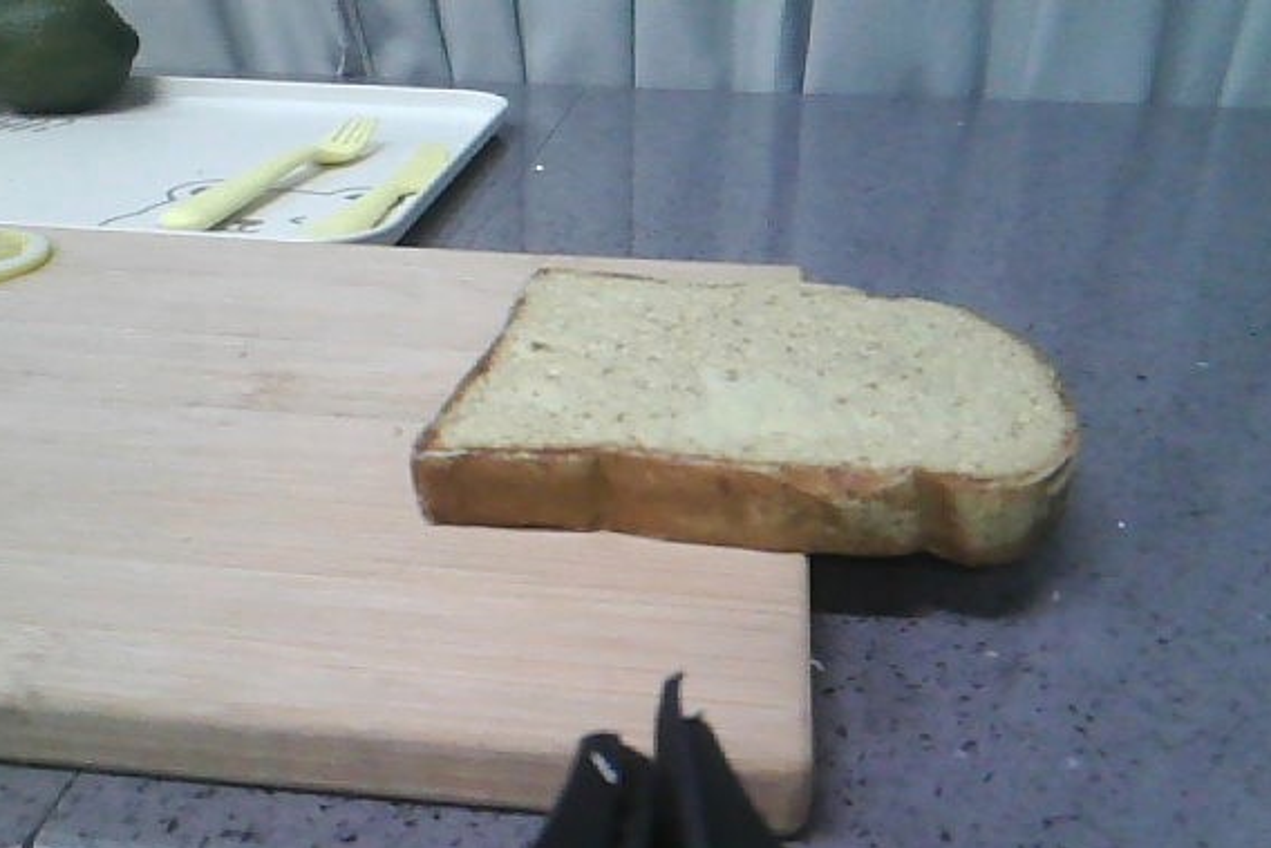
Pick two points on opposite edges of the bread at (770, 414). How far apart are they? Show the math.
Physical size ≈ 14.0 cm
Edge pixels: (456, 389), (1076, 440)
Size in pixels = √((1076 - 456)² + (440 - 389)²) = 622 px
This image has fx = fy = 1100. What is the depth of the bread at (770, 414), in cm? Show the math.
Depth = focal length × physical size / size in pixels = 1100 × 14.0 / 622 = 24.8 cm
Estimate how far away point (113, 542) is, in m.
0.232
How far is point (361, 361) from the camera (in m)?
0.311
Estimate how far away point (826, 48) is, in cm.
69.1
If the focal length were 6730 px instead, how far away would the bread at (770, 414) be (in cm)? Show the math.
Depth = focal length × physical size / size in pixels = 6730 × 14.0 / 622 = 151.5 cm
